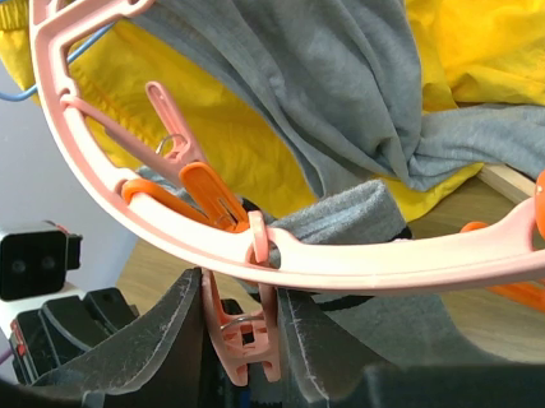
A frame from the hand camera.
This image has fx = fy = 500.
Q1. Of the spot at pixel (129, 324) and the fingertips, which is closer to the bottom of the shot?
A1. The spot at pixel (129, 324)

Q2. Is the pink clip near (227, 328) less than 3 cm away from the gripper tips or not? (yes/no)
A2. Yes

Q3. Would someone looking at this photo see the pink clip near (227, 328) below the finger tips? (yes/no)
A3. Yes

